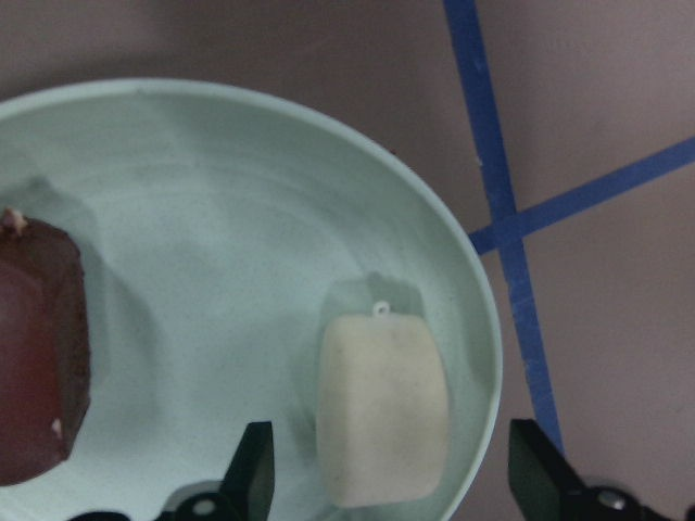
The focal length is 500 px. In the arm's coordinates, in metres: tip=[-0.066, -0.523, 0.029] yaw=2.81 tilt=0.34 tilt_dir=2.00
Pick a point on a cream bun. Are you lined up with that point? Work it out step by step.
Cream bun: pixel (381, 410)
Going straight down, the gripper lands at: (389, 442)
Error right in the picture ≈ -0.005 m
Error up in the picture ≈ 0.018 m
Picture right, in the arm's axes = (cos(yaw), sin(yaw)) = (cos(2.81), sin(2.81)) = (-0.946, 0.326)
Picture up, in the arm's axes = (-sin(yaw), cos(yaw)) = (-0.326, -0.946)
Move = error right × picture right + error up × picture up = -0.005 × (-0.946, 0.326) + 0.018 × (-0.326, -0.946) = (-0.001, -0.019) m
Target = tip + move = (-0.066, -0.523) + (-0.001, -0.019) = (-0.067, -0.542) m
Length of the move = √((-0.001)² + (-0.019)²) = 0.019 m
Lined up (within 0.02 m)? 0.019 < 0.02, so yes
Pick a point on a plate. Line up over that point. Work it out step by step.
Plate: pixel (217, 194)
Going straight down, the gripper lands at: (389, 442)
Error right in the picture ≈ -0.046 m
Error up in the picture ≈ 0.078 m
Picture right, in the arm's axes = (cos(yaw), sin(yaw)) = (cos(2.81), sin(2.81)) = (-0.946, 0.326)
Picture up, in the arm's axes = (-sin(yaw), cos(yaw)) = (-0.326, -0.946)
Move = error right × picture right + error up × picture up = -0.046 × (-0.946, 0.326) + 0.078 × (-0.326, -0.946) = (0.018, -0.089) m
Target = tip + move = (-0.066, -0.523) + (0.018, -0.089) = (-0.048, -0.612) m
Length of the move = √(0.018² + (-0.089)²) = 0.091 m
Lined up already (within 0.02 m)? 0.091 ≥ 0.02, so no
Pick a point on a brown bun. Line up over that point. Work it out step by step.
Brown bun: pixel (38, 348)
Going straight down, the gripper lands at: (389, 442)
Error right in the picture ≈ -0.089 m
Error up in the picture ≈ 0.052 m
Picture right, in the arm's axes = (cos(yaw), sin(yaw)) = (cos(2.81), sin(2.81)) = (-0.946, 0.326)
Picture up, in the arm's axes = (-sin(yaw), cos(yaw)) = (-0.326, -0.946)
Move = error right × picture right + error up × picture up = -0.089 × (-0.946, 0.326) + 0.052 × (-0.326, -0.946) = (0.067, -0.078) m
Target = tip + move = (-0.066, -0.523) + (0.067, -0.078) = (0.001, -0.601) m
Length of the move = √(0.067² + (-0.078)²) = 0.103 m
Lined up already (within 0.02 m)? 0.103 ≥ 0.02, so no
